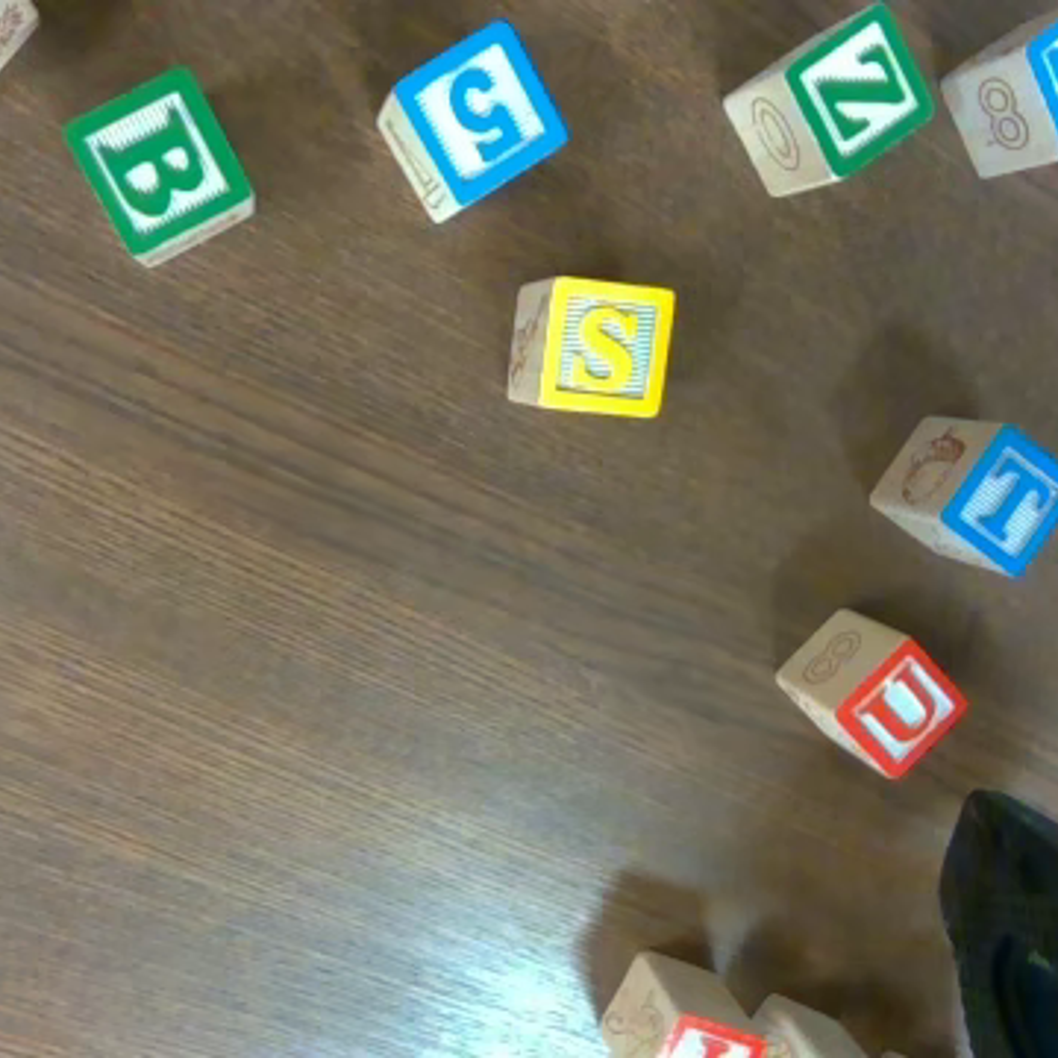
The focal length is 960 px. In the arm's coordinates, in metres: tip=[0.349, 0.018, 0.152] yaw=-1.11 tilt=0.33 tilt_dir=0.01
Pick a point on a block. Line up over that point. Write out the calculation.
Block: at (468, 121)
Spot straight below the gripper: (320, 560)
Offset right in the image ≈ 0.031 m
Offset up in the image ≈ 0.105 m
Image right, in the arm's axes = (cos(yaw), sin(yaw)) = (cos(-1.11), sin(-1.11)) = (0.445, -0.896)
Image up, in the arm's axes = (-sin(yaw), cos(yaw)) = (0.896, 0.445)
Move = offset right × image right + offset up × image up = 0.031 × (0.445, -0.896) + 0.105 × (0.896, 0.445) = (0.108, 0.019) m
Goal = tip + move = (0.349, 0.018) + (0.108, 0.019) = (0.457, 0.037) m
Distance to move = √(0.108² + 0.019²) = 0.110 m
Lined up already (within 0.02 m)? 0.110 ≥ 0.02, so no
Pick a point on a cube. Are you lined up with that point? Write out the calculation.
Cube: at (595, 324)
Spot straight below the gripper: (320, 560)
Offset right in the image ≈ 0.062 m
Offset up in the image ≈ 0.062 m
Image right, in the arm's axes = (cos(yaw), sin(yaw)) = (cos(-1.11), sin(-1.11)) = (0.445, -0.896)
Image up, in the arm's axes = (-sin(yaw), cos(yaw)) = (0.896, 0.445)
Move = offset right × image right + offset up × image up = 0.062 × (0.445, -0.896) + 0.062 × (0.896, 0.445) = (0.083, -0.028) m
Goal = tip + move = (0.349, 0.018) + (0.083, -0.028) = (0.432, -0.010) m
Distance to move = √(0.083² + (-0.028)²) = 0.088 m
Lined up (within 0.02 m)? 0.088 ≥ 0.02, so no
